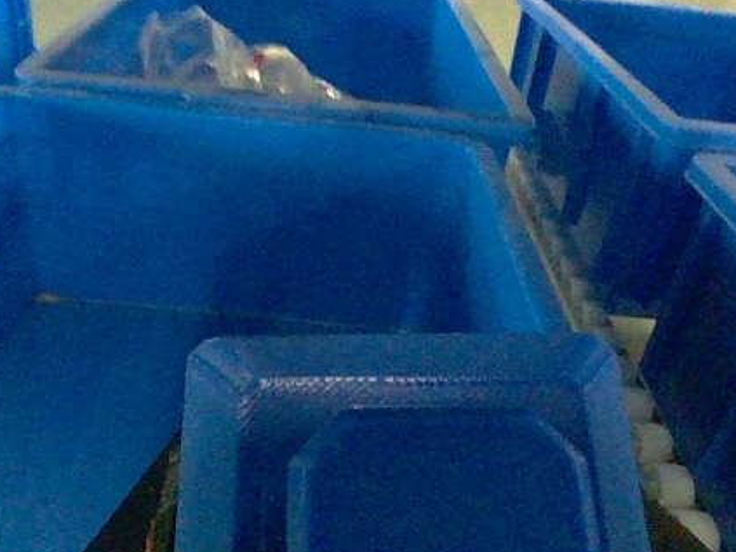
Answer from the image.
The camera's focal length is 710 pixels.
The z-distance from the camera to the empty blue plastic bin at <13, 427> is 41.3 centimetres.
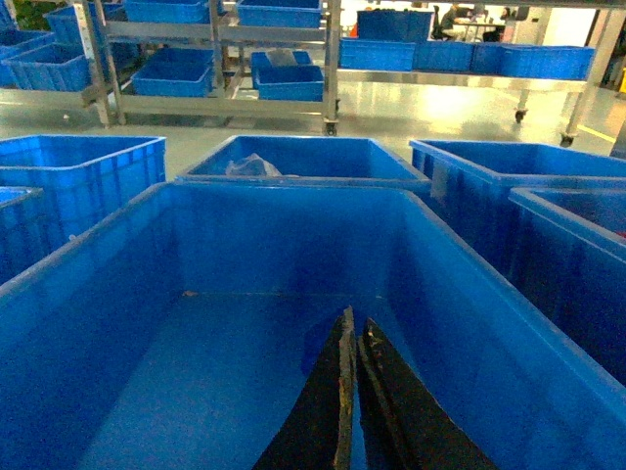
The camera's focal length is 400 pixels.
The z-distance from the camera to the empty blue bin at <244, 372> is 42.2 centimetres.
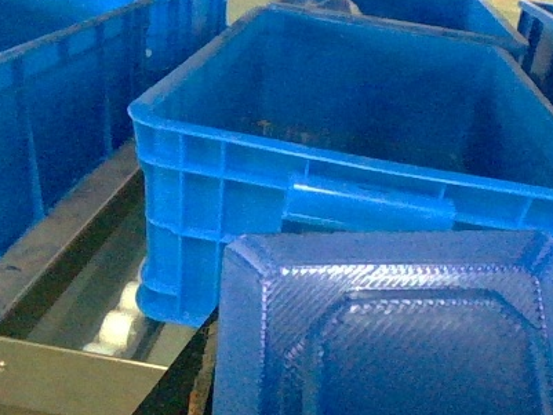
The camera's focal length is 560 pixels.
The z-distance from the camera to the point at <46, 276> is 46.4 centimetres.
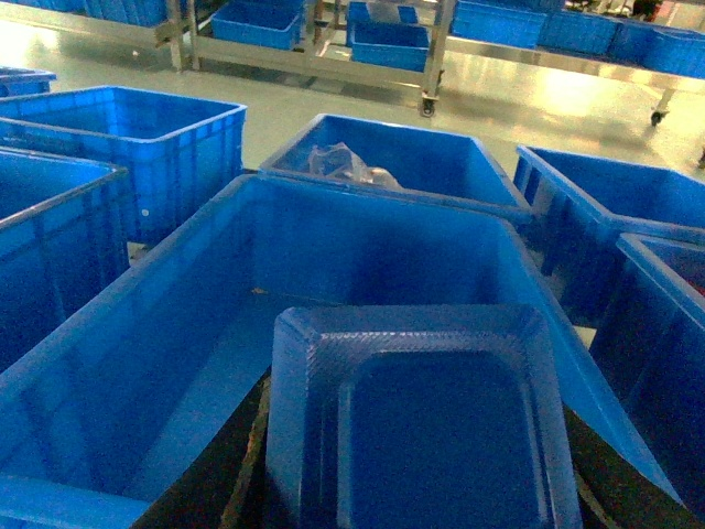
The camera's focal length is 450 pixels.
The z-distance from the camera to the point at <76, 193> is 43.7 centimetres.
